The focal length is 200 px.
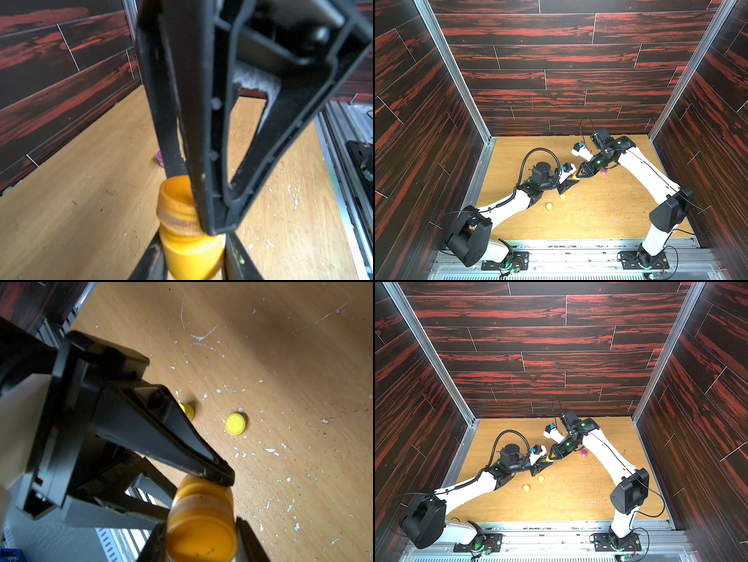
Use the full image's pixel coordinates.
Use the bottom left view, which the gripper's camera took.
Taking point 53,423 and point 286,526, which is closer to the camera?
point 53,423

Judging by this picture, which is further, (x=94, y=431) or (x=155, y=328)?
(x=155, y=328)

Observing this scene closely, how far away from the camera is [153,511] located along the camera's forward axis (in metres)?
0.114

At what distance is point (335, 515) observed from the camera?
252 mm

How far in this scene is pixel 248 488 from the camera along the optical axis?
1.007ft

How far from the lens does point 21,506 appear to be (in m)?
0.112

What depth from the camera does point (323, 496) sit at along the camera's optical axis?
25.9cm

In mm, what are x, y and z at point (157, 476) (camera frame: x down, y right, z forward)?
(38, -21, 149)

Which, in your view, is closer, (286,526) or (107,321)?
(286,526)

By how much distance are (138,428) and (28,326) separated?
698 mm

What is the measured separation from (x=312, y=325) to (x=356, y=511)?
0.238 metres

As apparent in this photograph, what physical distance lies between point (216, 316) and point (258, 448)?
22.3 cm

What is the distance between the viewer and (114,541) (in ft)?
1.413

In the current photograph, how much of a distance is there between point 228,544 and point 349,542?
0.269 m

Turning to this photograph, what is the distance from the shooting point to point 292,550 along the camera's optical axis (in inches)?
10.82

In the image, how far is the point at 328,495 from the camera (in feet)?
0.842

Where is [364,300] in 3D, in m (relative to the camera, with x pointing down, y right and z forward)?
(-0.147, 0.231, 0.244)
